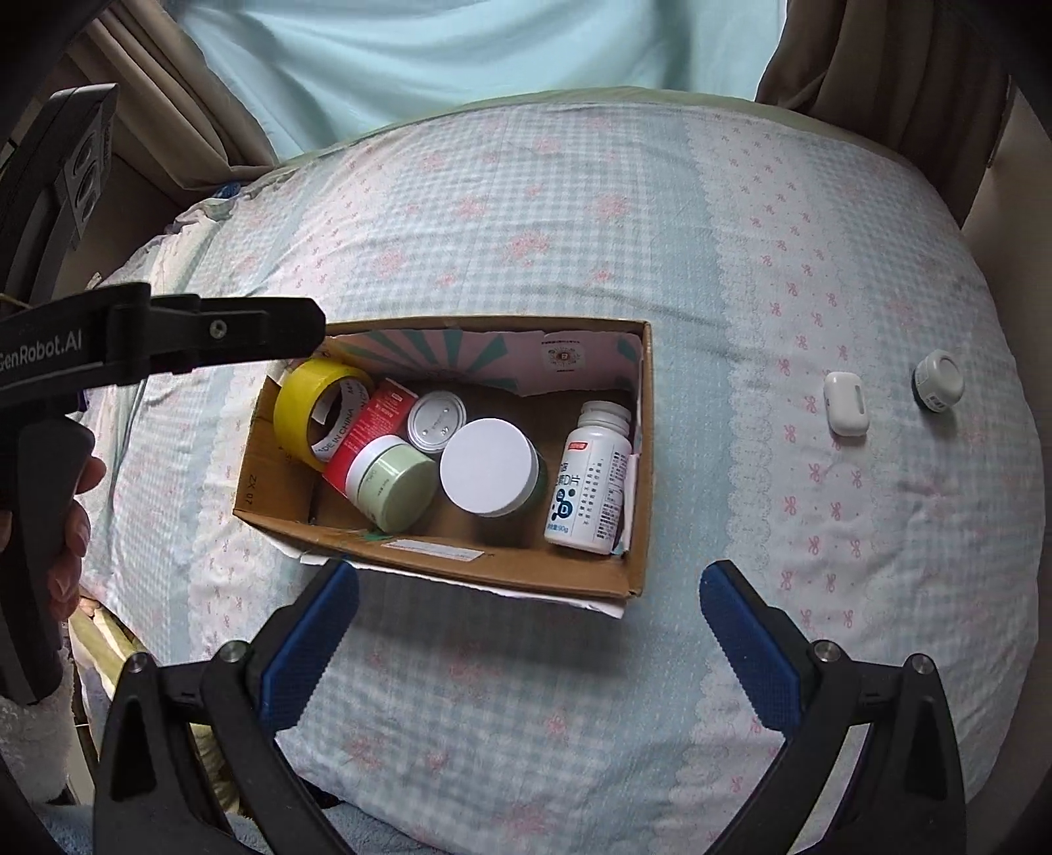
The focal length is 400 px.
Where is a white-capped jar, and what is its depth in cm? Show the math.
Position in the image: (590, 485)
Edge pixels: (577, 548), (607, 407)
Span in the image = √((607 − 577)² + (548 − 407)²) = 144 px
Physical span ≈ 10.2 cm
Distance from the camera = focal length × physical span / span in the image = 400 × 10.2 / 144 = 28.3 cm
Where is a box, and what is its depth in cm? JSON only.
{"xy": [283, 497], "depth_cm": 31.9}
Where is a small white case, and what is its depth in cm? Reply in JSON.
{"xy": [845, 402], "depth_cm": 26.2}
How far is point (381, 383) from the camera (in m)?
0.333
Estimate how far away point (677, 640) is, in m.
0.265
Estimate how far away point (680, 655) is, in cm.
26.1
